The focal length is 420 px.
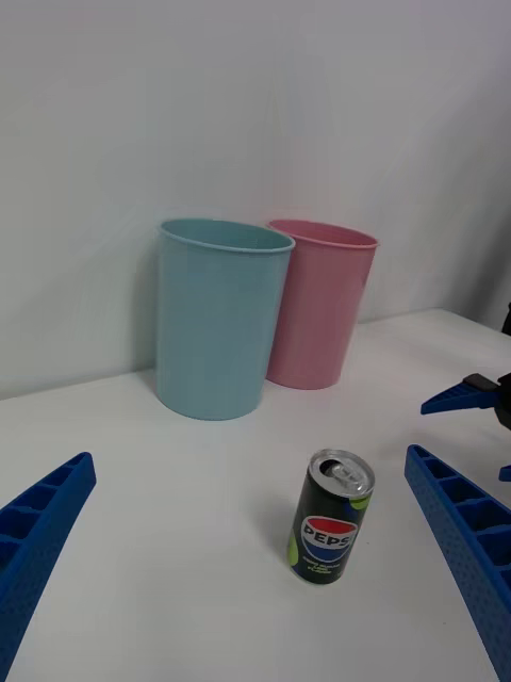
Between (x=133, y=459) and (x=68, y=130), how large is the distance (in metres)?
0.354

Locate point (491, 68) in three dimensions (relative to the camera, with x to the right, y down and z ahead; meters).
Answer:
(0.467, -0.540, 0.817)

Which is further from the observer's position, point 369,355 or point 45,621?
point 369,355

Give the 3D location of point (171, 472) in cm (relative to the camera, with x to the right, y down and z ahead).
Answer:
(-8.3, 13.0, 42.1)

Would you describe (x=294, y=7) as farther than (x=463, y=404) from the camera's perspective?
Yes

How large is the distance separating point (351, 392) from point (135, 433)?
0.320 m

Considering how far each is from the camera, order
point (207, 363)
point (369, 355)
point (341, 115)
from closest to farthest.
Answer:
point (207, 363) < point (341, 115) < point (369, 355)

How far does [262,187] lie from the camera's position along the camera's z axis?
0.610 m

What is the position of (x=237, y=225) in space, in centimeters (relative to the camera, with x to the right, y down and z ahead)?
(-2.2, -16.1, 57.1)

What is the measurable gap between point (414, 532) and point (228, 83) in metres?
0.550

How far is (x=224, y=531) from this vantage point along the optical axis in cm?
36.4

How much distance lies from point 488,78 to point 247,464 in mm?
887

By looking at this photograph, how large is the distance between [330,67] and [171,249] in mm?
389

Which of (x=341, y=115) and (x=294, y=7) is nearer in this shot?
(x=294, y=7)

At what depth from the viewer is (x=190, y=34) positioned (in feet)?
1.543

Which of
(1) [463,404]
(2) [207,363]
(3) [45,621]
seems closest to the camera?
(3) [45,621]

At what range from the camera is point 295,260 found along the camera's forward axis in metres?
0.544

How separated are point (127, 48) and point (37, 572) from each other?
0.510 m

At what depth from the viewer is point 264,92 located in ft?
1.811

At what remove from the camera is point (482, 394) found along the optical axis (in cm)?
40.7

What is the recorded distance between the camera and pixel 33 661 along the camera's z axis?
0.835 ft

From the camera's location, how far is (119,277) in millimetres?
535

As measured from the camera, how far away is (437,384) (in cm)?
67.3
